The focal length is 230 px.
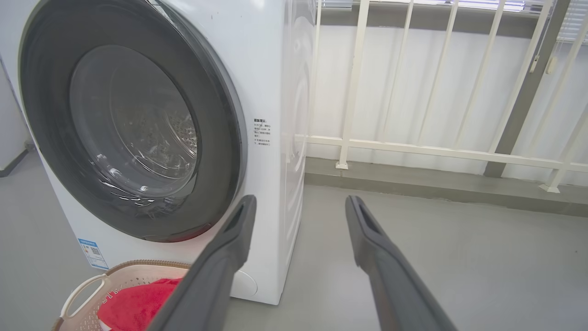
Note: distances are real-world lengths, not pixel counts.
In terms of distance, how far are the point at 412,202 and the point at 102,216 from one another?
1197 mm

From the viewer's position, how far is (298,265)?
0.703 m

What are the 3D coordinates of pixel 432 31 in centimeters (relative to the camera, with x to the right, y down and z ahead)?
(65.5, -61.0, 102.4)

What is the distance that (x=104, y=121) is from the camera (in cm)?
50.3

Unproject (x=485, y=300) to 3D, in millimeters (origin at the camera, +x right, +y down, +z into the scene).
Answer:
(541, 384, 597)

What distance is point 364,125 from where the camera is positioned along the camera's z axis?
1.231m

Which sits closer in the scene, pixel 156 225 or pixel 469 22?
pixel 156 225

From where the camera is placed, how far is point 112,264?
2.020 ft

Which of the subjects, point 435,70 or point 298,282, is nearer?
point 298,282

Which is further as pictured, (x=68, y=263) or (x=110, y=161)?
(x=68, y=263)

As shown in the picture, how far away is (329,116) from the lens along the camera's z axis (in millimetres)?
1229

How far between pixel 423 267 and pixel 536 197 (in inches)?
33.16

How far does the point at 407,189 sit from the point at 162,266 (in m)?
1.120

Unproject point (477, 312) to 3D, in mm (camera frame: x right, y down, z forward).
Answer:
(489, 396, 564)

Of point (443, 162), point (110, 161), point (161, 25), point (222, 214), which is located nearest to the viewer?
point (161, 25)

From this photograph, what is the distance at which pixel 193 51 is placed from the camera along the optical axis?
315 millimetres

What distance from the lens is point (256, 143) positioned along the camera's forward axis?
396 mm

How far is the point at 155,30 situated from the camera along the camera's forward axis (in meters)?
0.322

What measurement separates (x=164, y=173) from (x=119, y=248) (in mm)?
268

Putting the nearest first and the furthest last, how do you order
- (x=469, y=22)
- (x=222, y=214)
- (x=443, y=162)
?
1. (x=222, y=214)
2. (x=469, y=22)
3. (x=443, y=162)

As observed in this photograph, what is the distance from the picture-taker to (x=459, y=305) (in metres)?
0.587

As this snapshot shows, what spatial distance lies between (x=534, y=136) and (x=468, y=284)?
961 millimetres

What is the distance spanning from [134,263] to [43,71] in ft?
1.443
